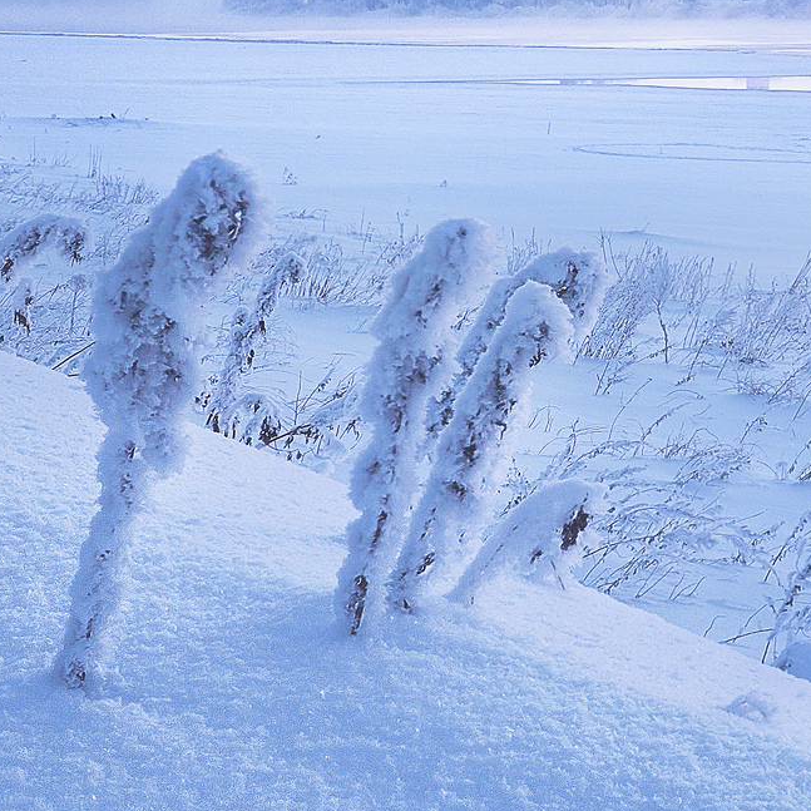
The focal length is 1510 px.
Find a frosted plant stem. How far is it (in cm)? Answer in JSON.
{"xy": [478, 444], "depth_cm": 139.1}
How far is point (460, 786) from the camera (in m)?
1.091
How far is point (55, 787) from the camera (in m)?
1.062
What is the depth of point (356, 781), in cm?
108.8
